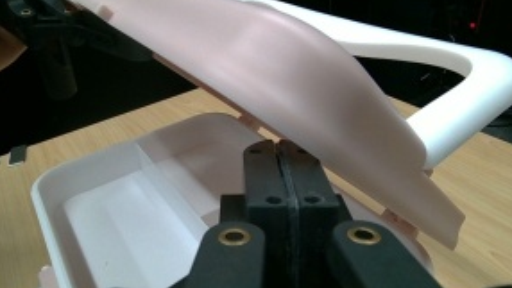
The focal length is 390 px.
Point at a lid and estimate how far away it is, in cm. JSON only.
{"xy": [240, 49], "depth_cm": 8.9}
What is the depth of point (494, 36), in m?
1.829
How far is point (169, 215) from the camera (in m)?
0.261
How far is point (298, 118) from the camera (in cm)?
8.5
